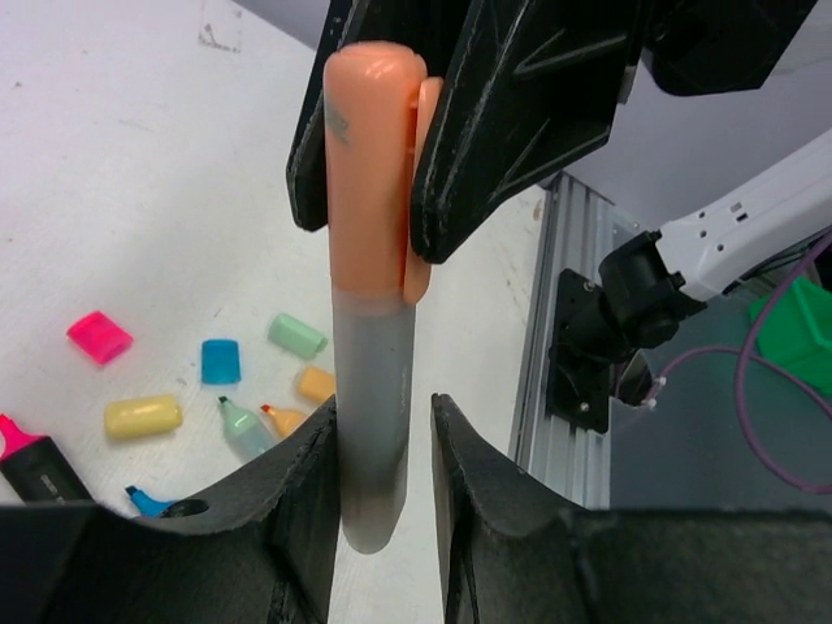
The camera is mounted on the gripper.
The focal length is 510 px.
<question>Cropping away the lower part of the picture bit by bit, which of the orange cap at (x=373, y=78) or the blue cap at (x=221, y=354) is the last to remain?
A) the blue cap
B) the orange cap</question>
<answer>B</answer>
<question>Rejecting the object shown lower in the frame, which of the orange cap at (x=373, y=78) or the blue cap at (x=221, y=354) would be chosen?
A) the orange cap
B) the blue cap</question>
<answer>A</answer>
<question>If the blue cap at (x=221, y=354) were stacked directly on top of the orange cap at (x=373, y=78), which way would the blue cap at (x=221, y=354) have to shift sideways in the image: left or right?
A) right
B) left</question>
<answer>A</answer>
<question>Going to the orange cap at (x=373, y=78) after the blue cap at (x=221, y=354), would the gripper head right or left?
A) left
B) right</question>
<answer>B</answer>
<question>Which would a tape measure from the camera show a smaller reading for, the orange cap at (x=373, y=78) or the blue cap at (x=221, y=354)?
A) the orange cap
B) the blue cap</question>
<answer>A</answer>
